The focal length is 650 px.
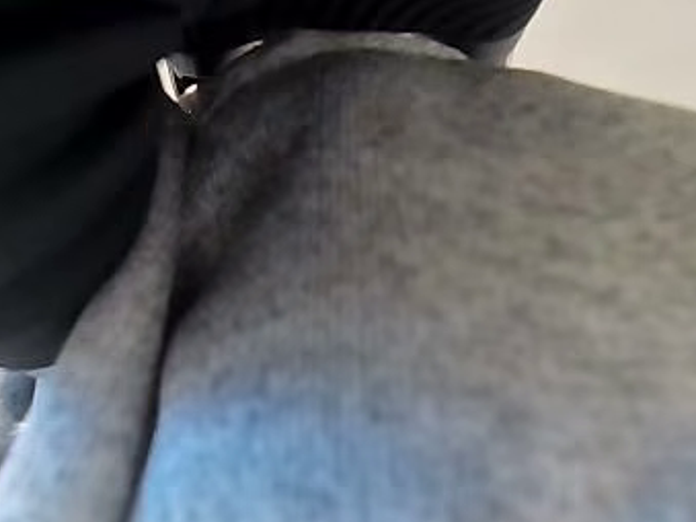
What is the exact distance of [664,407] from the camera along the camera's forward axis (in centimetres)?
7.5

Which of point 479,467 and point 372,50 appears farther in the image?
point 372,50

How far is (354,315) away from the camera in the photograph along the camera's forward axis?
0.258 feet

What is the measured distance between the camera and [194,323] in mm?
83

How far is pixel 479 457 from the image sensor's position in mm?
72

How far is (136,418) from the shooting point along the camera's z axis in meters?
0.079

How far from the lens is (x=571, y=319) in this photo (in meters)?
0.079

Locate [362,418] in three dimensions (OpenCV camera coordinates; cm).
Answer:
(0.1, 1.7, 7.3)

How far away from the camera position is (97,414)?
77 millimetres

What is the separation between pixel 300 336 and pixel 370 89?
3.8 centimetres

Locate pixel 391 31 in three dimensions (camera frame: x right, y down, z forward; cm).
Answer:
(0.6, -3.5, 9.8)

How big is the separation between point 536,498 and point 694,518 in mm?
15

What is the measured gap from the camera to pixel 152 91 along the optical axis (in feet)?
0.235

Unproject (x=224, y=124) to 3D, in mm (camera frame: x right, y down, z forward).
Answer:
(-18, -20, 90)

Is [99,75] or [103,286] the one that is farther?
[103,286]

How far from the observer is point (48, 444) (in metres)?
0.074

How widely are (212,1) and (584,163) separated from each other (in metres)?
0.053

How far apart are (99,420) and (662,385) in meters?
0.064

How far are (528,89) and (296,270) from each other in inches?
1.77
